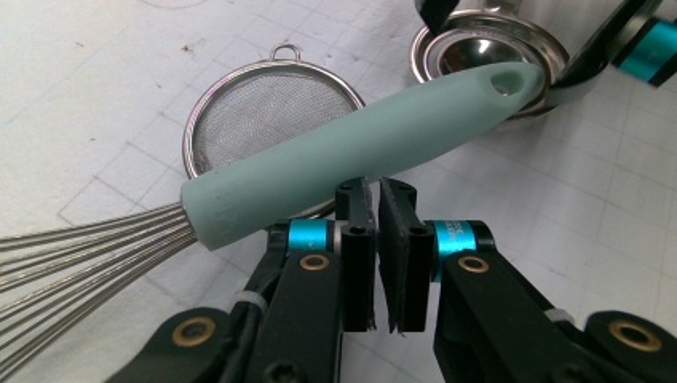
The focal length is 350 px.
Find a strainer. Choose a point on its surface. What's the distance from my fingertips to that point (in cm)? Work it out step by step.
Where the fingertips would meet: at (368, 213), depth ~ 11.4 cm
Strainer: at (280, 96), depth ~ 14.1 cm
Forward = object depth - fingertip depth = 14.1 - 11.4 = 2.7 cm
Right of the fingertips ~ -3.3 cm
Down from the fingertips ~ -4.6 cm
Total distance = sqrt(forward**2 + right**2 + down**2) = sqrt(2.7**2 + (-3.3)**2 + (-4.6)**2) = 6.3 cm
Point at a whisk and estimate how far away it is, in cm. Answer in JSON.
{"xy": [83, 260], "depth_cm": 13.0}
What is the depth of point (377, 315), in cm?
12.2
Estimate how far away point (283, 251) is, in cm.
7.5
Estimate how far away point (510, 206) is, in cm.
14.1
